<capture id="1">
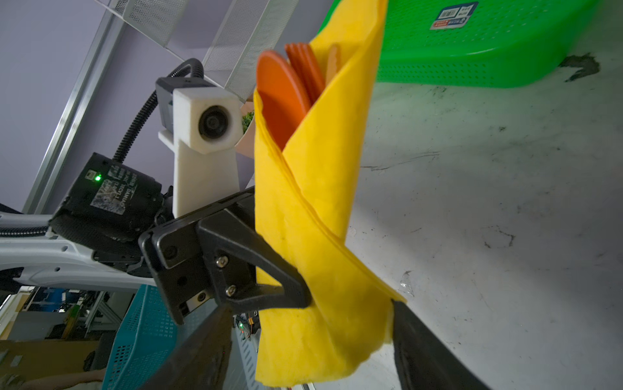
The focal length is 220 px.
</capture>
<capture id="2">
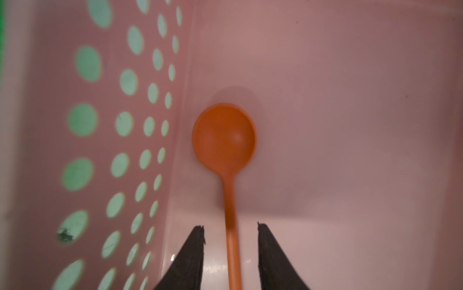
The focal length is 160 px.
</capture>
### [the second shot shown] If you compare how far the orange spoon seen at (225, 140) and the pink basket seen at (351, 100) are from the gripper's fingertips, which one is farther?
pink basket

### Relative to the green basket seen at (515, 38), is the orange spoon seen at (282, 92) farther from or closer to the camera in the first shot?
closer

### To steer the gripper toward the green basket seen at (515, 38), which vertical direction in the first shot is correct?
up

